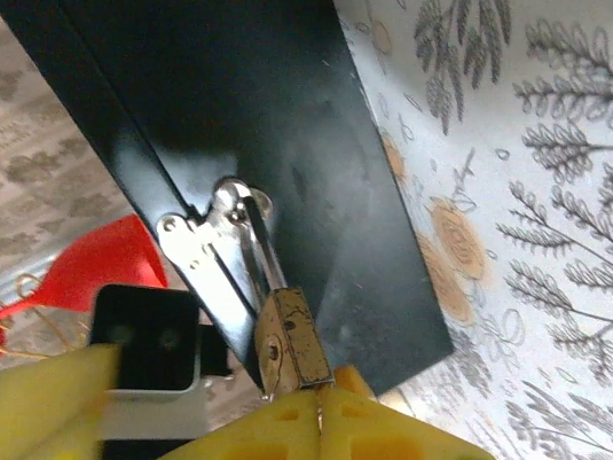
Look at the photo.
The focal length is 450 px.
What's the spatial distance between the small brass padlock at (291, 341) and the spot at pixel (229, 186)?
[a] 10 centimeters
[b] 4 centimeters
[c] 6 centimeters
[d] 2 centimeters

c

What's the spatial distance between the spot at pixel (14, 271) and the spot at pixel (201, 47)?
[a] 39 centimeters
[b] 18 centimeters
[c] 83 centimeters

c

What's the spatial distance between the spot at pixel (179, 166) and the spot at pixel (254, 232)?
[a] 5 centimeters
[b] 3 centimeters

b

